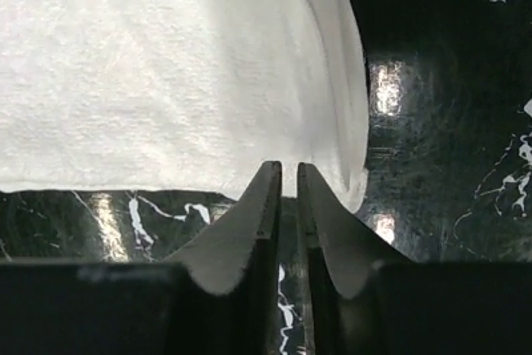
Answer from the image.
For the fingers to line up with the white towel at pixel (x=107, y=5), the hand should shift 6.2 cm left.
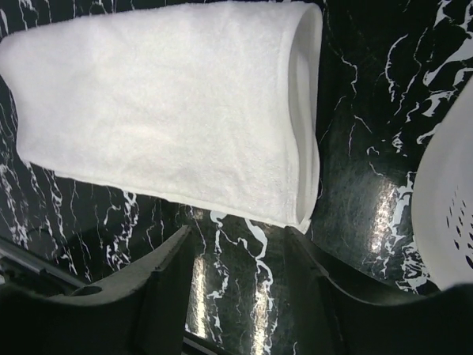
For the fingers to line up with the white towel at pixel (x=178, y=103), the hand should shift 5.3 cm left.
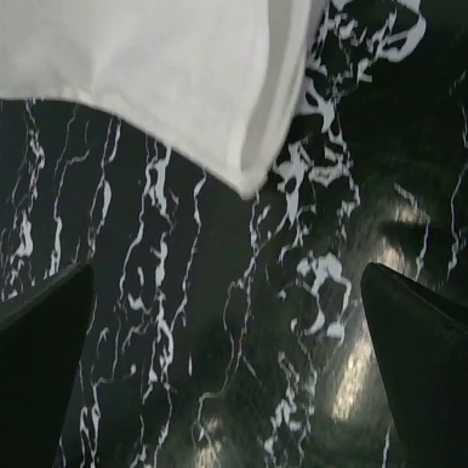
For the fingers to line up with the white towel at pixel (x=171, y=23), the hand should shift 3.2 cm left.
